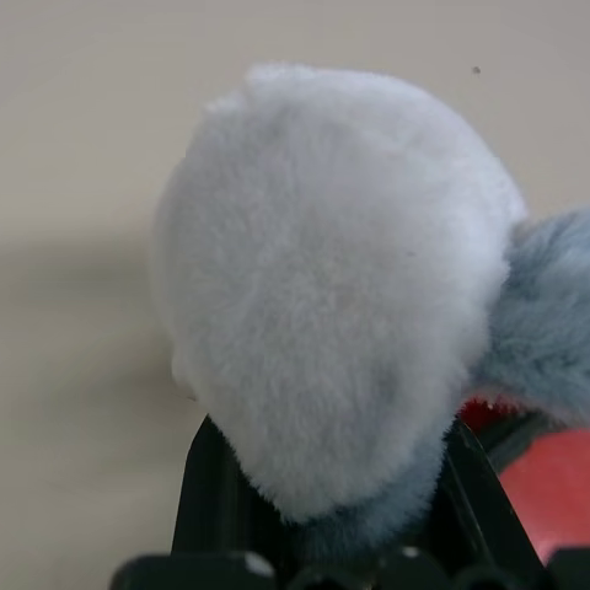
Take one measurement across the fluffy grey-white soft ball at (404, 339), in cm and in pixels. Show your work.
Actual span ≈ 6.3 cm
Endpoints: (404, 82), (404, 526)
Span in the image = 526 - 82 = 444 px
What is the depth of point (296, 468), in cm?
6.1
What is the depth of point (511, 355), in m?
0.061
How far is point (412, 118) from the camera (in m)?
0.067
